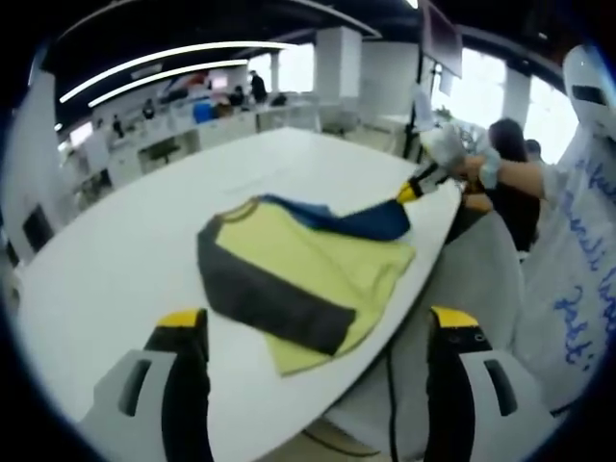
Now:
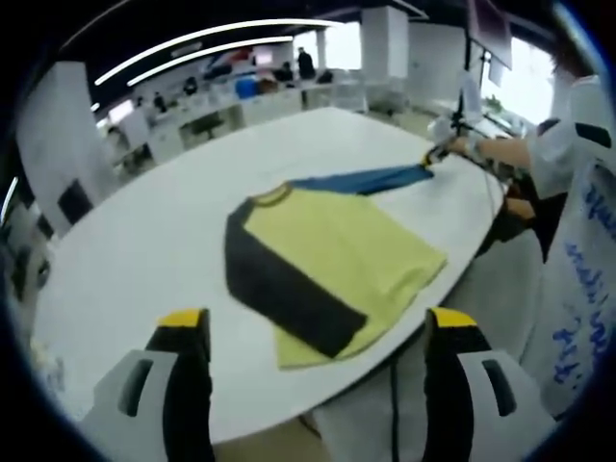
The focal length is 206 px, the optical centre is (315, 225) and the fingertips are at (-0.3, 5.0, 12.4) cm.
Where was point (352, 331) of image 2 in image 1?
[345, 326]
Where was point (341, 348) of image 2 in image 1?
[338, 344]
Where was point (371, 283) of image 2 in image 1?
[350, 280]
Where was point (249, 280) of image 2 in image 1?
[230, 292]
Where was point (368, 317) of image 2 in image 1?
[356, 310]
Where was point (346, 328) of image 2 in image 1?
[338, 324]
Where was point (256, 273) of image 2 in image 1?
[236, 285]
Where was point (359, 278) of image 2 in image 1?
[338, 277]
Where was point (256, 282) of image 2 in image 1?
[238, 293]
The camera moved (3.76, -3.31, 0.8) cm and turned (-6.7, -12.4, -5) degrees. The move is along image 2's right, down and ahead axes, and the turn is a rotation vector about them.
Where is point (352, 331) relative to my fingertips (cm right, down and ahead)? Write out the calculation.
In image 1: (345, 326)
Lens distortion: too large to triangulate
Depth by eye ~ 27.6 cm
Right of the camera ~ 5.5 cm
Down from the camera ~ 15.9 cm
Offset = (right, down, depth) - fingertips = (5.5, 15.9, 27.6) - (-0.3, 5.0, 12.4) = (5.8, 10.9, 15.2) cm
Between the fingers? no
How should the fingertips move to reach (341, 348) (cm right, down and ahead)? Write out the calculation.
In image 1: (338, 344)
Lens distortion: too large to triangulate
Depth by eye ~ 25.7 cm
Right of the camera ~ 3.7 cm
Down from the camera ~ 17.8 cm
Offset = (right, down, depth) - fingertips = (3.7, 17.8, 25.7) - (-0.3, 5.0, 12.4) = (4.0, 12.8, 13.3) cm
Between the fingers? no
